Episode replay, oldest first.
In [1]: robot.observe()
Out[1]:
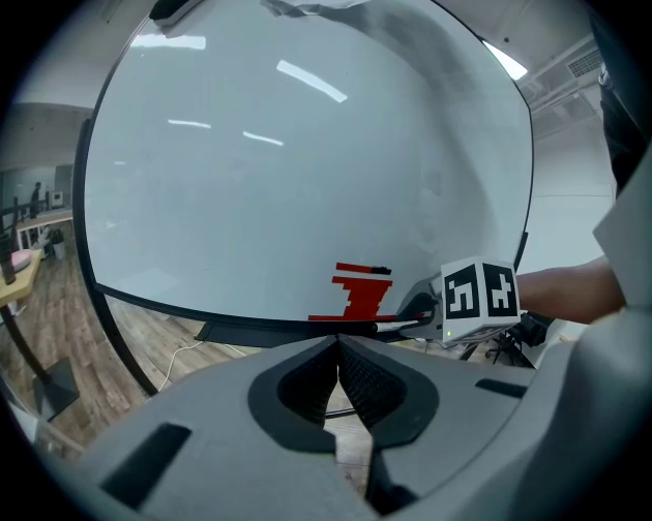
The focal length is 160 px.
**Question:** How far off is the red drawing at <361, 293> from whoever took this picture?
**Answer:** 24.4 cm

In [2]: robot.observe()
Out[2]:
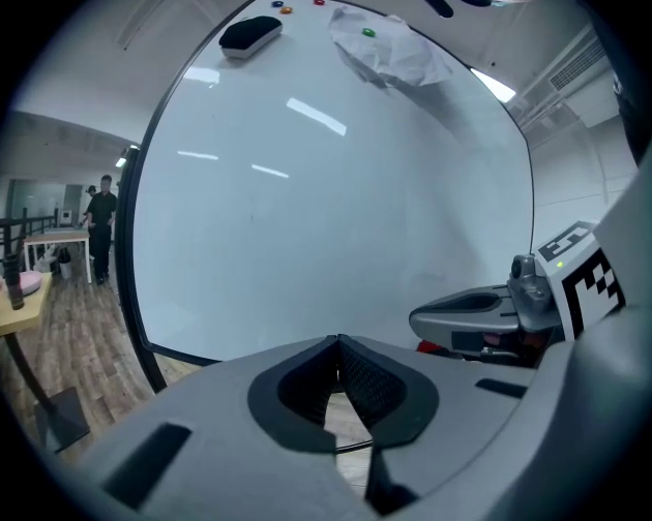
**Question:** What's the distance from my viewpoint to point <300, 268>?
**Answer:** 20.2 cm

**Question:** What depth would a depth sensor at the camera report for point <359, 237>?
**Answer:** 20.9 cm

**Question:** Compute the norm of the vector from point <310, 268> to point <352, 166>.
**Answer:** 14.8 cm

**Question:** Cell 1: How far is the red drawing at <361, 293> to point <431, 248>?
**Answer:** 14.9 cm

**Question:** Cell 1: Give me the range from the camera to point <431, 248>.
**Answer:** 24.6 cm

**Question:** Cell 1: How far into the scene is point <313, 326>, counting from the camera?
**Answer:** 24.5 cm

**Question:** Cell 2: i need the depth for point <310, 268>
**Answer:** 20.4 cm

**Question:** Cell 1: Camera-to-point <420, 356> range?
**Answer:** 6.7 cm

